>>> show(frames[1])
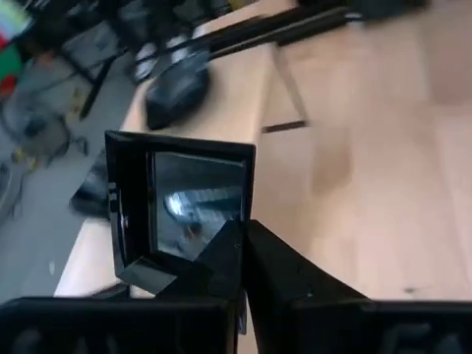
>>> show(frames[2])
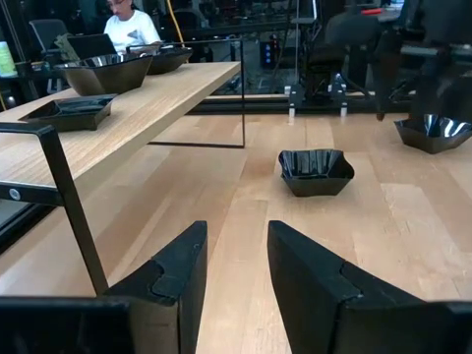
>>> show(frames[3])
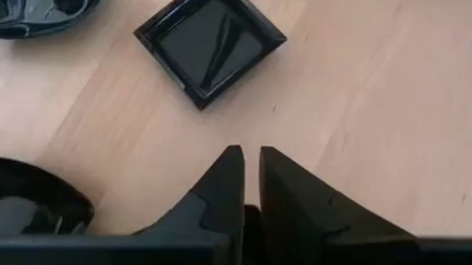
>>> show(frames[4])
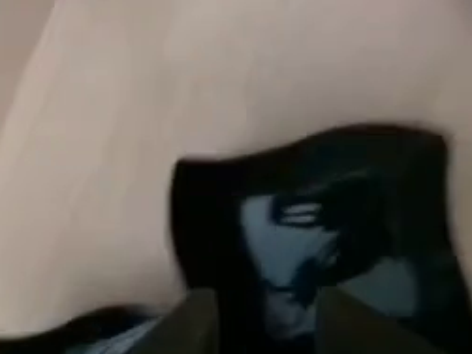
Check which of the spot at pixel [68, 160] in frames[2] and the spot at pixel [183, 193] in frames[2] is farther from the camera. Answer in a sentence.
Looking at the spot at pixel [68, 160] in frames[2] and the spot at pixel [183, 193] in frames[2], the one further back is the spot at pixel [183, 193] in frames[2].
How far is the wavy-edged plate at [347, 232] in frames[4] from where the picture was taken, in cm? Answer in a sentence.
From where the picture was taken, the wavy-edged plate at [347, 232] in frames[4] is about 19.6 cm away.
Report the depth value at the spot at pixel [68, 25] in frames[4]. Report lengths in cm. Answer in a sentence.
Judging by eye, the spot at pixel [68, 25] in frames[4] is 24.6 cm from the camera.
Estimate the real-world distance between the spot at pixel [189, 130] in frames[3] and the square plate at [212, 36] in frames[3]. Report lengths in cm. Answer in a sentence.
The segment joining the spot at pixel [189, 130] in frames[3] and the square plate at [212, 36] in frames[3] has a length of 5.8 cm.
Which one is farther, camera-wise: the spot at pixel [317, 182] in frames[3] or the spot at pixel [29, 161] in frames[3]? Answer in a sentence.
Between the spot at pixel [29, 161] in frames[3] and the spot at pixel [317, 182] in frames[3], the one that lies farther from the camera is the spot at pixel [29, 161] in frames[3].
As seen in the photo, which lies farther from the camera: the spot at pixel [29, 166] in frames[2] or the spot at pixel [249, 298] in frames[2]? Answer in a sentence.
Of the pair the spot at pixel [29, 166] in frames[2] and the spot at pixel [249, 298] in frames[2], the one farther out is the spot at pixel [249, 298] in frames[2].
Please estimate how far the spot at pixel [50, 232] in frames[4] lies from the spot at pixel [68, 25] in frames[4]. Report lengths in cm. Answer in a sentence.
The distance of the spot at pixel [50, 232] in frames[4] from the spot at pixel [68, 25] in frames[4] is about 8.8 cm.
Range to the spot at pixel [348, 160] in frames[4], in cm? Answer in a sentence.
Measured from the camera, the spot at pixel [348, 160] in frames[4] is 19.8 cm away.
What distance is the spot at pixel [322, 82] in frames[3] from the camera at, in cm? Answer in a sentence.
Measured from the camera, the spot at pixel [322, 82] in frames[3] is 20.5 cm away.
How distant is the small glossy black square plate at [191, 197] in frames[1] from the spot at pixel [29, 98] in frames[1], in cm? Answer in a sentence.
A string stretched from the spot at pixel [29, 98] in frames[1] to the small glossy black square plate at [191, 197] in frames[1] would measure 267.6 cm.
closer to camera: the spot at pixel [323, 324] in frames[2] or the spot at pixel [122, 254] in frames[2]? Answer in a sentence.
Between the spot at pixel [122, 254] in frames[2] and the spot at pixel [323, 324] in frames[2], the nearer to the camera turns out to be the spot at pixel [323, 324] in frames[2].
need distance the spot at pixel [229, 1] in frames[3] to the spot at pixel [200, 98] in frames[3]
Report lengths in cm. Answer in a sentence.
The real-world distance between the spot at pixel [229, 1] in frames[3] and the spot at pixel [200, 98] in frames[3] is approximately 6.2 cm.
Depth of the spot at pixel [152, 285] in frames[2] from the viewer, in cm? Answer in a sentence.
The distance between the camera and the spot at pixel [152, 285] in frames[2] comes out to 6.1 cm.
